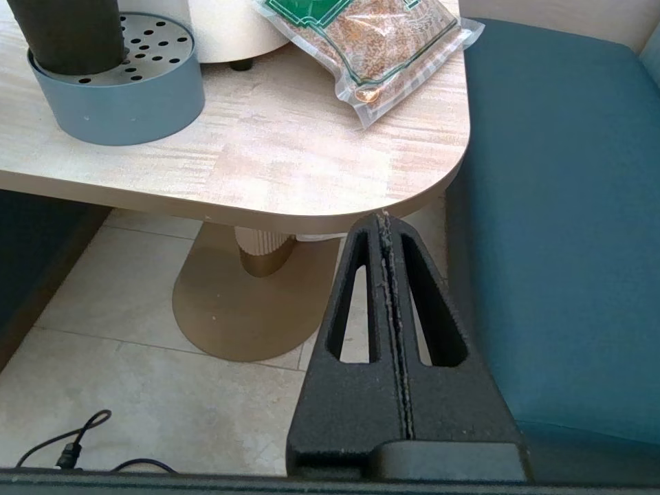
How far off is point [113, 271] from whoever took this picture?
116.6 centimetres
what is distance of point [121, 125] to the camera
33.0 centimetres
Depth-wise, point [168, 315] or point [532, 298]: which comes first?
point [532, 298]
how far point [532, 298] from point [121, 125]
57.5 centimetres
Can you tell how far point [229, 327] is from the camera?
112.5 centimetres
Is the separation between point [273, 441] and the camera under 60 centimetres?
no
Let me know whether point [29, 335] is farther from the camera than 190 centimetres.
no
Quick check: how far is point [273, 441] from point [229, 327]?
31.5 centimetres
